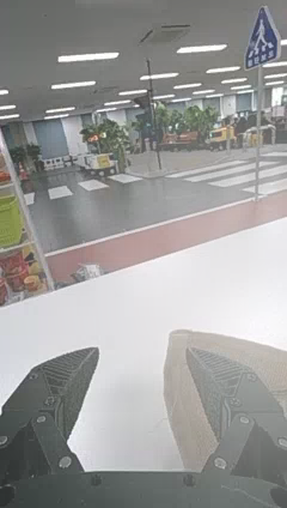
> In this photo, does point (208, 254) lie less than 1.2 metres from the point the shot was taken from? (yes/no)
Yes
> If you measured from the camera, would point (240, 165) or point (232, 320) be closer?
Point (232, 320)
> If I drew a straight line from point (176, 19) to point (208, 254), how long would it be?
5.51 metres
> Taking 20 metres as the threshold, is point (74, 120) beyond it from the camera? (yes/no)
No
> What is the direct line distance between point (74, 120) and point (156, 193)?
10.52 metres
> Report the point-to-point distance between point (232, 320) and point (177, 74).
9.84 metres
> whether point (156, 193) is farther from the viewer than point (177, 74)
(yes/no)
No
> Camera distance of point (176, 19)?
4.32 metres
